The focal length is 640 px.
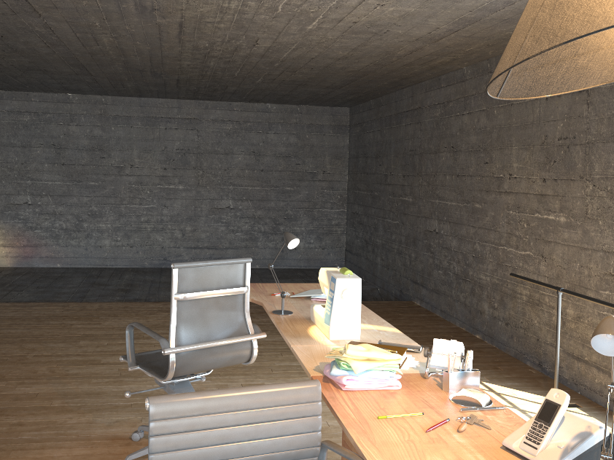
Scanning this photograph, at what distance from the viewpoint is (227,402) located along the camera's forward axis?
1.72 m

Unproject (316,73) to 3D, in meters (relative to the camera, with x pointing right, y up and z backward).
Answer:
(0.10, 1.69, -6.86)

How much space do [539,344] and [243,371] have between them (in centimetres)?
223

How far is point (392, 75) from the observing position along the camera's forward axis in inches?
269

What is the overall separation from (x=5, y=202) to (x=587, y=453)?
929 centimetres

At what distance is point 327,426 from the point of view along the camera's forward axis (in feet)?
12.4

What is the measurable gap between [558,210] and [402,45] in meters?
1.79

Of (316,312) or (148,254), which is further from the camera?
(148,254)

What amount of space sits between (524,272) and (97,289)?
517 cm

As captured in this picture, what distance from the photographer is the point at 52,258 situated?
9.54 meters

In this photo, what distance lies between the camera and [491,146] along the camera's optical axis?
5.70m

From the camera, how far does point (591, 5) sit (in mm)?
1000

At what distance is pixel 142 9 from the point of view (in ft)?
13.8

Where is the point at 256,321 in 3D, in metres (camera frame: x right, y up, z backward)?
(-0.49, -0.87, -6.27)

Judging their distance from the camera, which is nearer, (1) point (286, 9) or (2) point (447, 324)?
(1) point (286, 9)

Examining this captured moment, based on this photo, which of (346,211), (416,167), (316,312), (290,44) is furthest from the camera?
(346,211)

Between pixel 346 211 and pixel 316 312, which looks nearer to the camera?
pixel 316 312

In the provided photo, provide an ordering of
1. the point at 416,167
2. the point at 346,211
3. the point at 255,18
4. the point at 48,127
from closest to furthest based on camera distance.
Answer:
the point at 255,18
the point at 416,167
the point at 48,127
the point at 346,211

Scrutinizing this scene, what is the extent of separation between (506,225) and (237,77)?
3.50 meters

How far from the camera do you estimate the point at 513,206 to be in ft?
17.6

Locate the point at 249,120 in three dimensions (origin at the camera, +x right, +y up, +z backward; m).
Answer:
(-0.89, 1.71, -9.95)

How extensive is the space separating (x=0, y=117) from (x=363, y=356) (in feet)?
28.6

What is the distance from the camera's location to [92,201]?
31.4 feet
